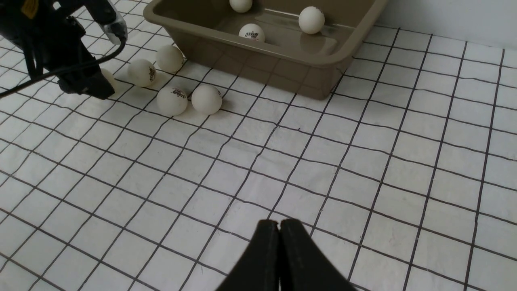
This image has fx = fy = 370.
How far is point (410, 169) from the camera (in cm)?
41.7
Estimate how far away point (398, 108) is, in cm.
47.7
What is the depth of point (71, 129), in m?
0.528
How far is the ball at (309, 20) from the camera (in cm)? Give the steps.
Physical size ≈ 4.0 cm
Endpoints: (298, 20), (324, 20)
Apparent size = 324 - 298 = 26 px
Depth = focal length · physical size / apparent size = 370 · 4.0 / 26 = 56.9 cm
